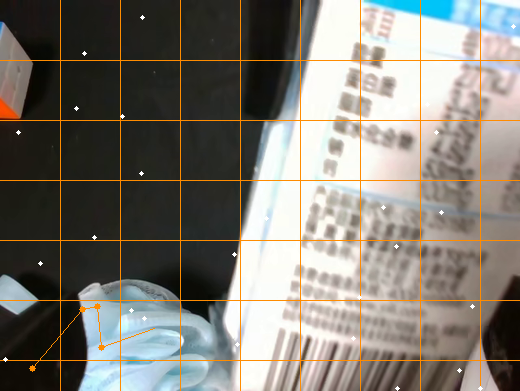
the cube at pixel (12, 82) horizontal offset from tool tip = 20 cm left
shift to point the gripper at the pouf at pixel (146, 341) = 7 cm left, 10 cm down
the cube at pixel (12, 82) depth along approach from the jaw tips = 30 cm
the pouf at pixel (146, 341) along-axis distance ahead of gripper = 12 cm
